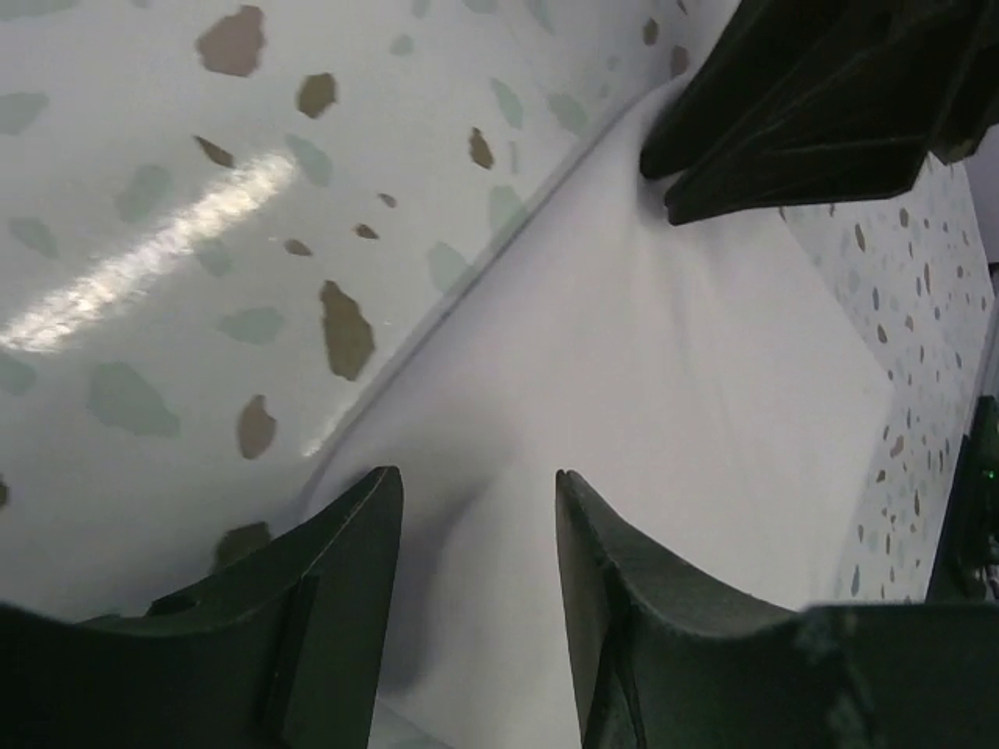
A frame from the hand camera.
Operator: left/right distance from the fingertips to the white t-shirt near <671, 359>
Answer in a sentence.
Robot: The lateral shift required before the jaws line up with the white t-shirt near <671, 359> is 0.07 m right.
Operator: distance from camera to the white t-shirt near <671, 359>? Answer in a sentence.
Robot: Seen from the camera, the white t-shirt near <671, 359> lies at a depth of 0.25 m.
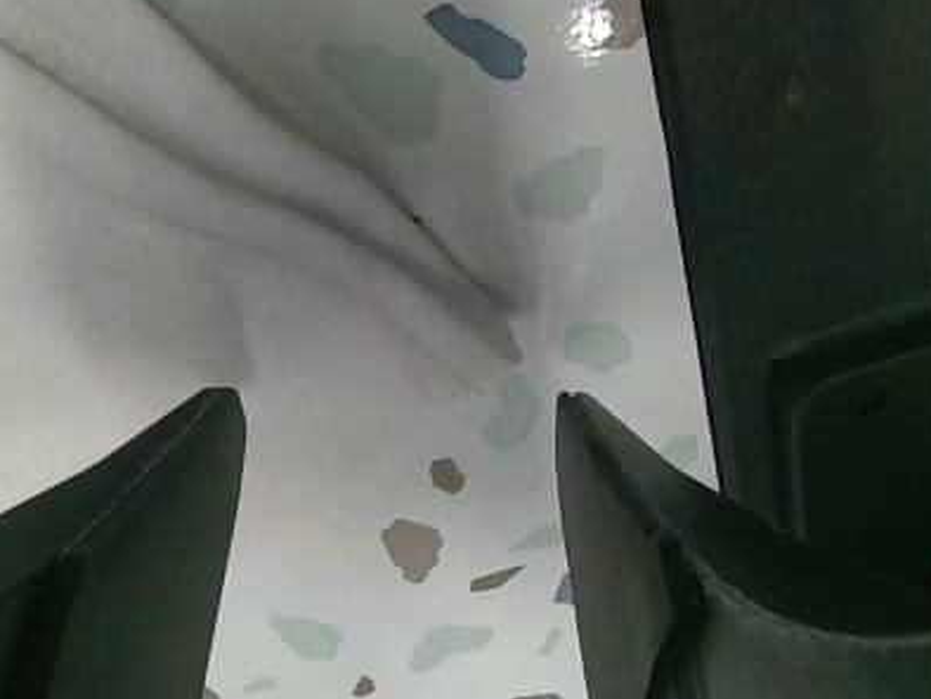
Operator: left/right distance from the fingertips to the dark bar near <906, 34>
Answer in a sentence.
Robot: The lateral shift required before the jaws line up with the dark bar near <906, 34> is 0.07 m right.
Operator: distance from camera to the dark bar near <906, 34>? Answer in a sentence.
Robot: Seen from the camera, the dark bar near <906, 34> lies at a depth of 0.13 m.
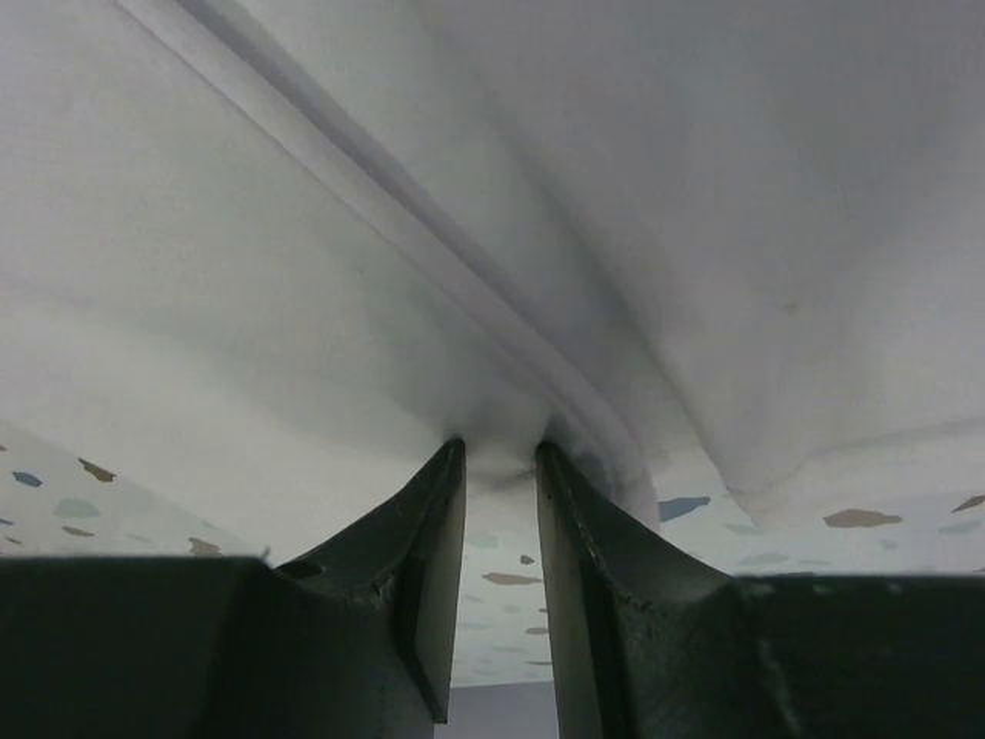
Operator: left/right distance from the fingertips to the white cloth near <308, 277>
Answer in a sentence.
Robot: The lateral shift required before the jaws line up with the white cloth near <308, 277> is 0.04 m left.
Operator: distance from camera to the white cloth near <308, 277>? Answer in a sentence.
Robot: Seen from the camera, the white cloth near <308, 277> lies at a depth of 0.11 m.
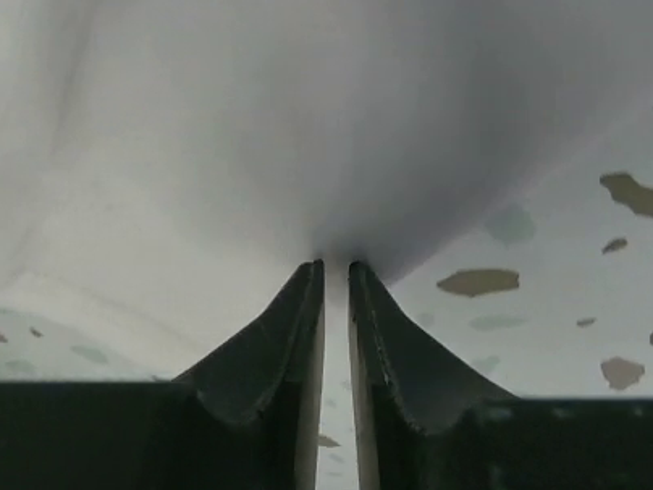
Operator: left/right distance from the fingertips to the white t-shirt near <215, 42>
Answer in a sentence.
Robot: The lateral shift required before the jaws line up with the white t-shirt near <215, 42> is 0.02 m left.
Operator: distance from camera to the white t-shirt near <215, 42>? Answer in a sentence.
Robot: Seen from the camera, the white t-shirt near <215, 42> lies at a depth of 0.11 m.
